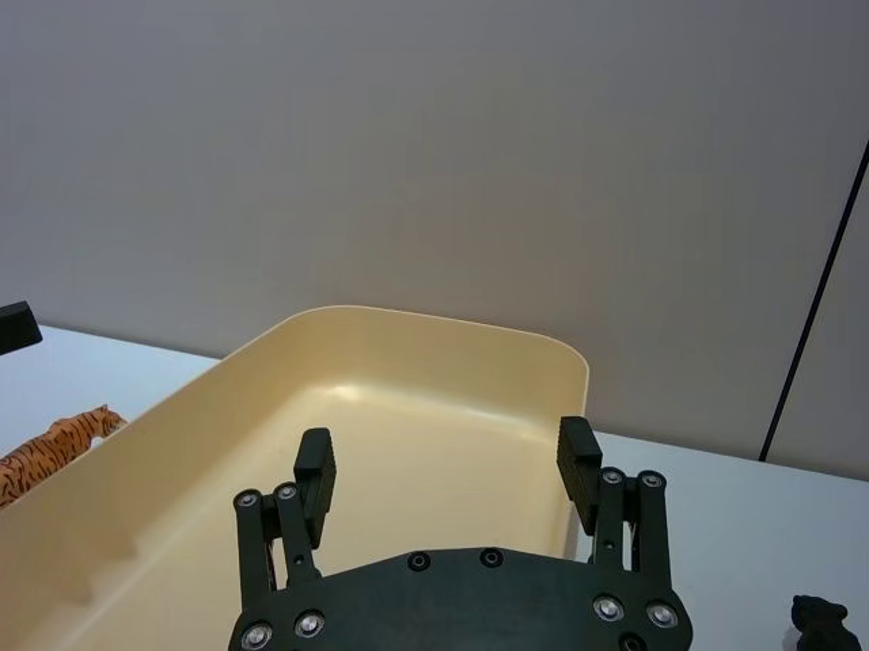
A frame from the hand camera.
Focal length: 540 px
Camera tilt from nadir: 61 deg
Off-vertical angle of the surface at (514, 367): 6 deg
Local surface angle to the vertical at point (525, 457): 88 deg
